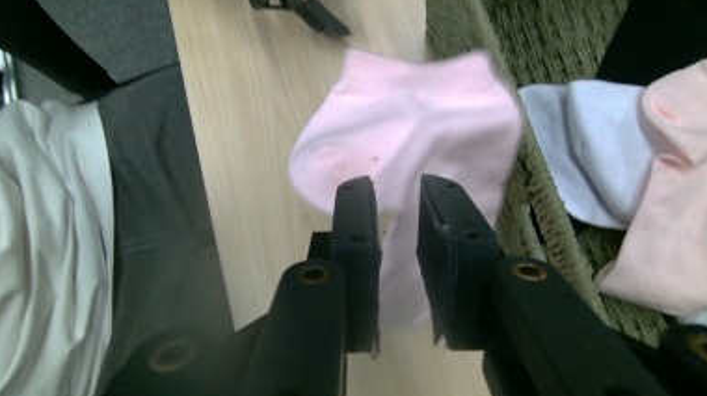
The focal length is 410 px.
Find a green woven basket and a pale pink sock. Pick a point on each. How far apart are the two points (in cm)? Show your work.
Green woven basket: pixel (533, 12), depth: about 28.6 cm
Pale pink sock: pixel (681, 270), depth: about 21.6 cm
Gap across the image: about 17.7 cm
Depth gap = 28.6 - 21.6 = 7.0 cm
Distance = sqrt(gap across the image^2 + depth gap^2) = sqrt(17.7^2 + 7.0^2) = 19.0 cm
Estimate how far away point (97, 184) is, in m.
0.38
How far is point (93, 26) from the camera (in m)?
1.20
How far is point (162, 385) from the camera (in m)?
0.05
